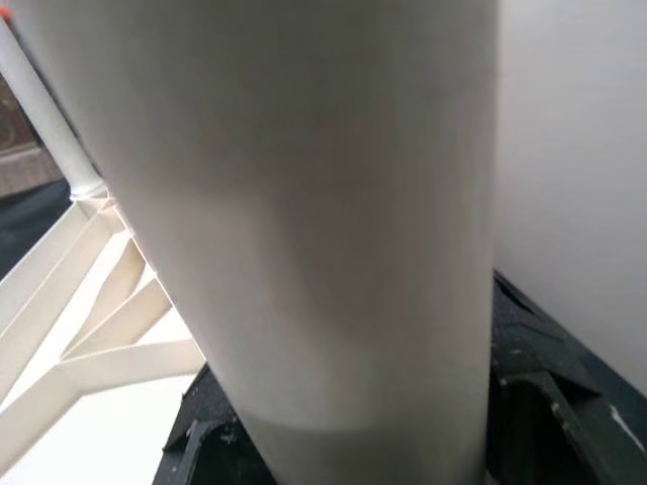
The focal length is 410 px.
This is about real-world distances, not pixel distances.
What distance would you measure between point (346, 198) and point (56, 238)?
1.307 feet

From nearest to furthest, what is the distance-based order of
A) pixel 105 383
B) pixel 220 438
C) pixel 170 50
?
pixel 170 50, pixel 220 438, pixel 105 383

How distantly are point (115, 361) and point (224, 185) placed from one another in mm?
244

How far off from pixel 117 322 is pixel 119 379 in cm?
4.7

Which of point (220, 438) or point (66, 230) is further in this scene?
point (66, 230)

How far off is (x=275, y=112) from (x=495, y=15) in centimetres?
2.6

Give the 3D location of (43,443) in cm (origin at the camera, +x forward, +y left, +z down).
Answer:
(22.1, 15.1, 11.1)

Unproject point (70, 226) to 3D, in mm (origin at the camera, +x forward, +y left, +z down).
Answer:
(383, 238, -10)

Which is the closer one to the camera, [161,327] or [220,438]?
[220,438]

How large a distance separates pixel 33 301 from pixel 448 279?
346 millimetres

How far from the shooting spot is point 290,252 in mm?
49

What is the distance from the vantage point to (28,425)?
0.228 metres

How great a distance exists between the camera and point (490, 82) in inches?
1.85

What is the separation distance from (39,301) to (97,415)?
0.129 m

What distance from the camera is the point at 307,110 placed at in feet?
0.136

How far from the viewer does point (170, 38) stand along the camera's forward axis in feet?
0.127

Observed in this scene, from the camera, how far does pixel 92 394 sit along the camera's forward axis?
243mm

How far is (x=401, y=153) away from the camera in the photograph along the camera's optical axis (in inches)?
1.76

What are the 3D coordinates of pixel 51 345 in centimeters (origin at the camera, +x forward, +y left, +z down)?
(28.9, 19.3, 7.6)

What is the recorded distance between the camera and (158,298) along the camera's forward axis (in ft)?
1.004

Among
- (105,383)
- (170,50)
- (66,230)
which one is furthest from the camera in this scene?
(66,230)

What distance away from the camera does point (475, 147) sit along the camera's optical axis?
0.160 ft
